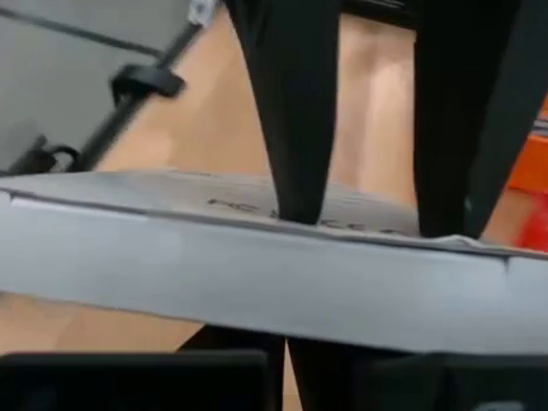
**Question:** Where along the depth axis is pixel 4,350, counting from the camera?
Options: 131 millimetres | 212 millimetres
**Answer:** 212 millimetres

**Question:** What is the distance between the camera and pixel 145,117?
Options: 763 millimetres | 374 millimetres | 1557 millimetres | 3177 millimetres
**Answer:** 374 millimetres

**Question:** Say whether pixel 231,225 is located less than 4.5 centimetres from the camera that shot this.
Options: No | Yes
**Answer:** No

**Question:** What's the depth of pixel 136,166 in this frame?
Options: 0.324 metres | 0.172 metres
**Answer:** 0.324 metres

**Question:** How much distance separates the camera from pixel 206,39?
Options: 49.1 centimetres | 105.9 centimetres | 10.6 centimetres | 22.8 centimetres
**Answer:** 49.1 centimetres

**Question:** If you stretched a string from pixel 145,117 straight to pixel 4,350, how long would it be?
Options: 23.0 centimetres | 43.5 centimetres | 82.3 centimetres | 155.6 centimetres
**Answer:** 23.0 centimetres

